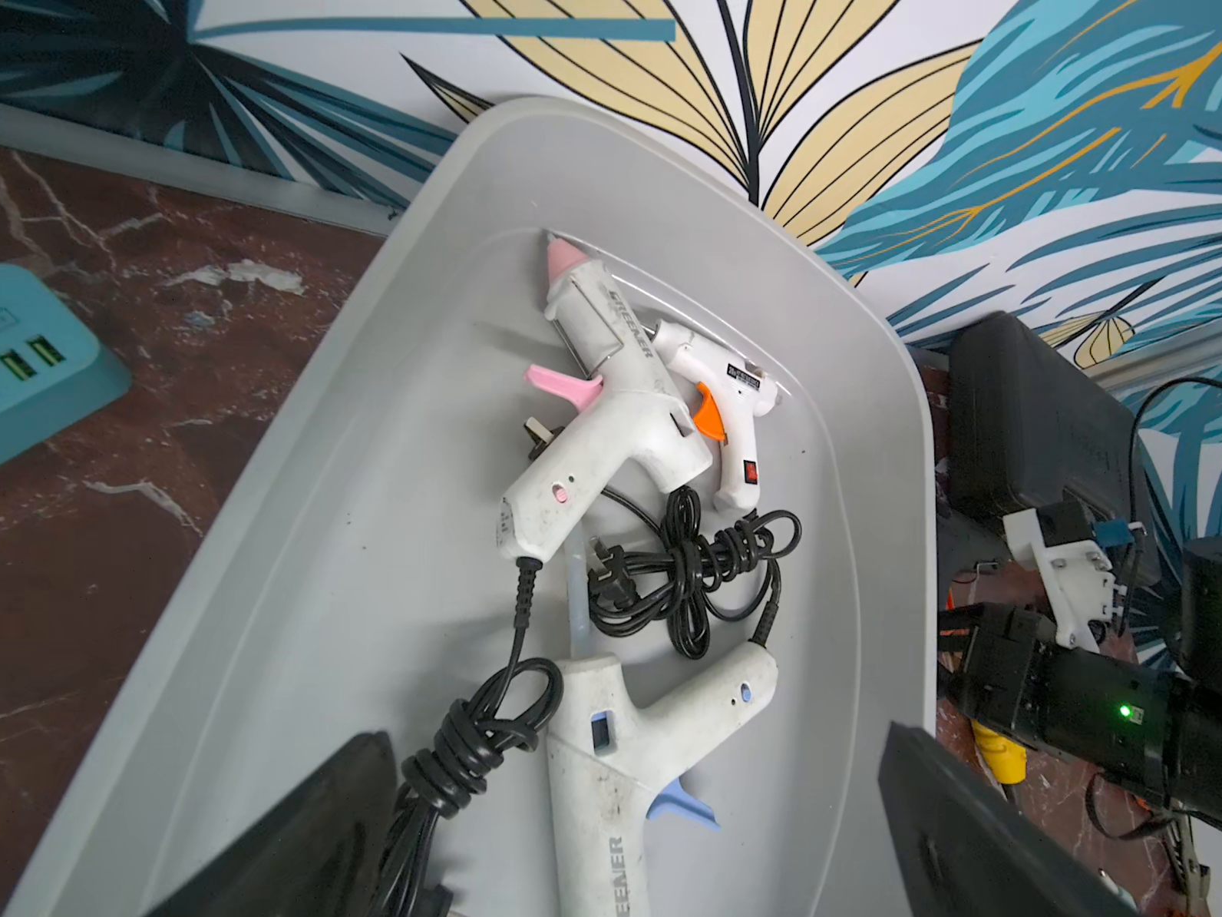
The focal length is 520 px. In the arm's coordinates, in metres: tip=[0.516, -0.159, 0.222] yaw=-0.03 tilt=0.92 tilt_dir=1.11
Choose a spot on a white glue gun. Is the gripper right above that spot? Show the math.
White glue gun: at (620, 753)
Going straight down, the gripper lands at: (451, 691)
Gap right in the image: about 0.074 m
Gap up in the image: about -0.026 m
Image right, in the arm's axes = (cos(yaw), sin(yaw)) = (cos(-0.03), sin(-0.03)) = (1.000, -0.030)
Image up, in the arm's axes = (-sin(yaw), cos(yaw)) = (0.030, 1.000)
Move = gap right * image right + gap up * image up = 0.074 * (1.000, -0.030) + (-0.026) * (0.030, 1.000) = (0.073, -0.028) m
Target = tip + move = (0.516, -0.159) + (0.073, -0.028) = (0.589, -0.187) m
Distance to move = sqrt(0.073^2 + (-0.028)^2) = 0.078 m
Lined up (within 0.02 m)? 0.078 >= 0.02, so no
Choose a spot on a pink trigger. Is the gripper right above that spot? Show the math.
Pink trigger: at (579, 392)
Going straight down, the gripper lands at: (451, 691)
Gap right in the image: about 0.047 m
Gap up in the image: about 0.147 m
Image right, in the arm's axes = (cos(yaw), sin(yaw)) = (cos(-0.03), sin(-0.03)) = (1.000, -0.030)
Image up, in the arm's axes = (-sin(yaw), cos(yaw)) = (0.030, 1.000)
Move = gap right * image right + gap up * image up = 0.047 * (1.000, -0.030) + 0.147 * (0.030, 1.000) = (0.051, 0.146) m
Target = tip + move = (0.516, -0.159) + (0.051, 0.146) = (0.567, -0.013) m
Distance to move = sqrt(0.051^2 + 0.146^2) = 0.155 m
Lined up (within 0.02 m)? 0.155 >= 0.02, so no
